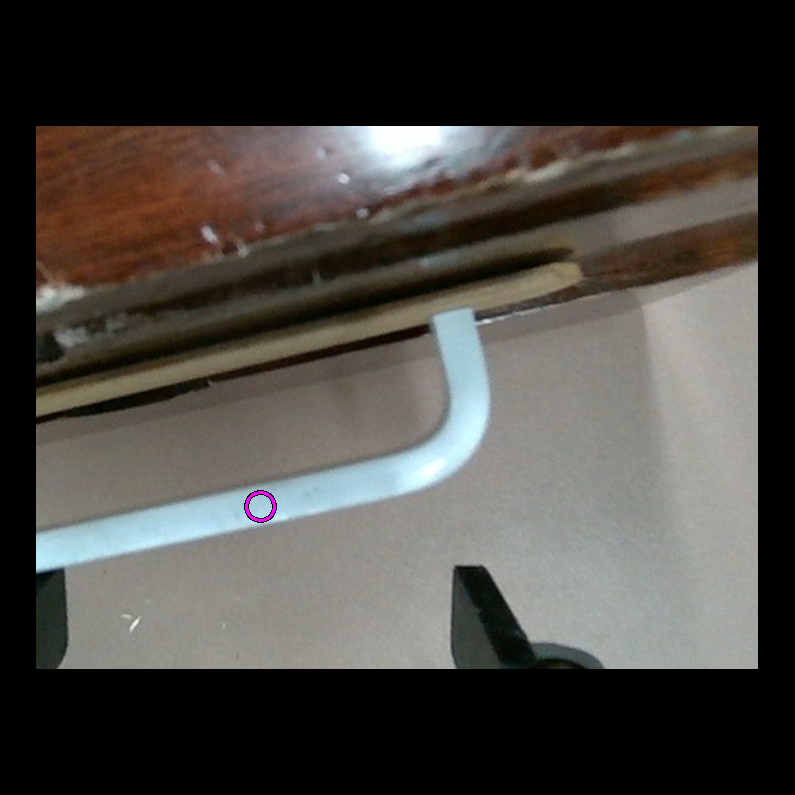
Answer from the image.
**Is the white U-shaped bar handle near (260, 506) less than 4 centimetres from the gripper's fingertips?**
no

